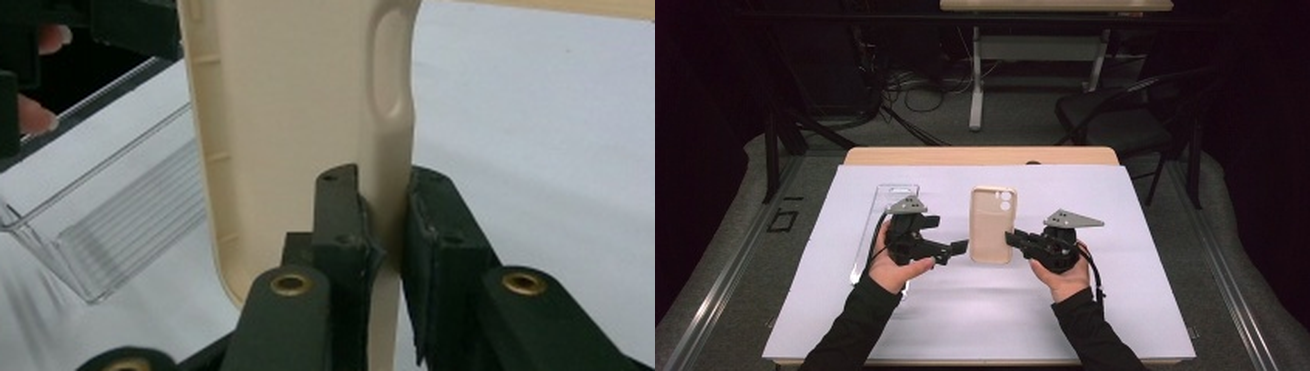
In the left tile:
Looking through the camera, the spot at (162, 263) is about 0.309 meters away.
The spot at (132, 296) lies at a distance from the spot at (549, 43) of about 0.328 meters.
The spot at (132, 296) sits 0.296 meters from the camera.
Measured point to point, the spot at (82, 238) and the spot at (524, 122) are 0.308 meters apart.
